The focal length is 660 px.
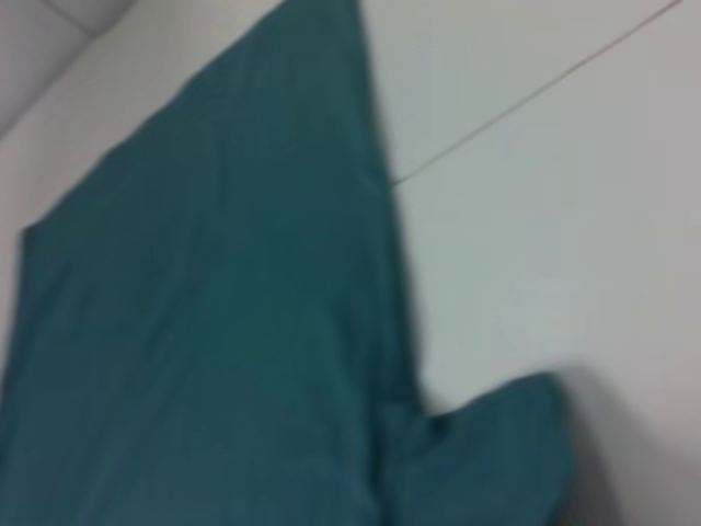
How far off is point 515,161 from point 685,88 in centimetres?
8.5

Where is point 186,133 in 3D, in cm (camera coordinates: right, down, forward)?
(-16.2, -12.6, 63.4)

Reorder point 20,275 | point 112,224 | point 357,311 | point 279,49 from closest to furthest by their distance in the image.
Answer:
1. point 357,311
2. point 279,49
3. point 112,224
4. point 20,275

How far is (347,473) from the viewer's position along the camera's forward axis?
33.3 cm

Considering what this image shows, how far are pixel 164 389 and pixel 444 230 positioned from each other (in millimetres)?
244

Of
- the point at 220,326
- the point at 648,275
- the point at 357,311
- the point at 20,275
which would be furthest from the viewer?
the point at 20,275

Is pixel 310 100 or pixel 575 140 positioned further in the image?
pixel 310 100

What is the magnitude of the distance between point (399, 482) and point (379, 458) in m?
0.017

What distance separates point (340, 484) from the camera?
33.4 centimetres

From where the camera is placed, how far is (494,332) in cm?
31.7

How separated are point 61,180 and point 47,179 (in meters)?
0.049

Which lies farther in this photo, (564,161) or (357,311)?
(357,311)

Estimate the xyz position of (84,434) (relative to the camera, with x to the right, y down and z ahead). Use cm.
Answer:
(-21.4, 13.3, 52.8)

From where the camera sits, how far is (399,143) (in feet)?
1.379

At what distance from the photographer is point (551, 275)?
309 millimetres

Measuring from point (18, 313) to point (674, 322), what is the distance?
668 millimetres

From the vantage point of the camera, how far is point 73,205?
2.462ft

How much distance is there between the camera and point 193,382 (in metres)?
0.459

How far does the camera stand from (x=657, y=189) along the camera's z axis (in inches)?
11.51

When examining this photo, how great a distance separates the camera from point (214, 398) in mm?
436

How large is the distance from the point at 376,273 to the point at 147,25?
623mm

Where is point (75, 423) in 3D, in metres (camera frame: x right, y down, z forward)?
(-0.229, 0.128, 0.545)
